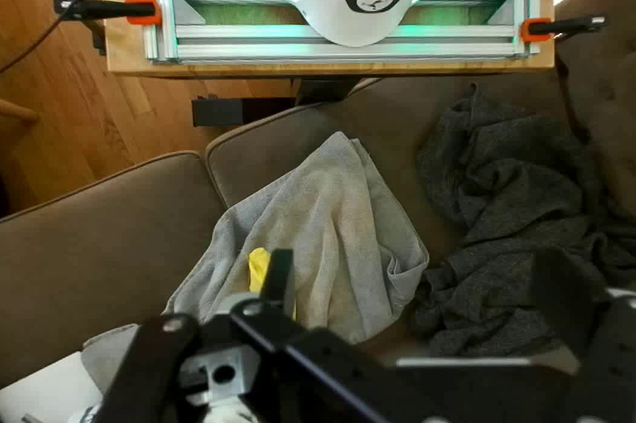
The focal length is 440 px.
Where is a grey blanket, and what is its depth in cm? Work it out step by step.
Position in the image: (506, 168)
Endpoints: (416, 307), (589, 153)
Apparent size = √((589 - 416)² + (307 - 153)²) = 232 px
Actual size ≈ 47.6 cm
Depth = focal length × actual size / apparent size = 440 × 47.6 / 232 = 90.3 cm
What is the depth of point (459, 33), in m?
0.573
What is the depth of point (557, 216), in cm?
89.3
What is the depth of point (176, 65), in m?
0.563
